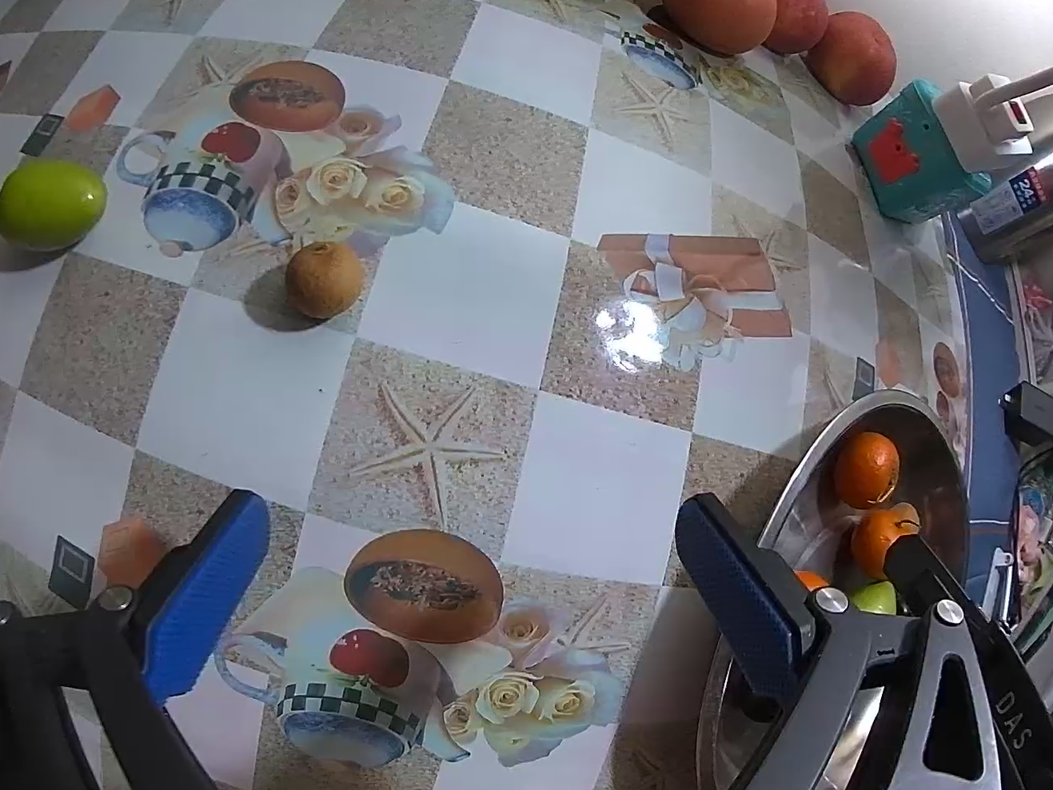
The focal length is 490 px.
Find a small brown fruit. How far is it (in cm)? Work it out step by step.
Position in the image: (324, 275)
Opposite edges: (285, 281), (362, 281)
Apparent size = 362 - 285 = 77 px
True size ~ 2.5 cm
Distance = focal length * true size / apparent size = 490 * 2.5 / 77 = 15.9 cm
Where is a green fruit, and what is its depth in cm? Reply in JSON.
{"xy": [57, 210], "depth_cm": 12.8}
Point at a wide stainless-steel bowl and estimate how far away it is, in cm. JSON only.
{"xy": [808, 528], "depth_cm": 18.0}
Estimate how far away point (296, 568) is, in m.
0.144
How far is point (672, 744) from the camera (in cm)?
14.7
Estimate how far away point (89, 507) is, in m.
0.133
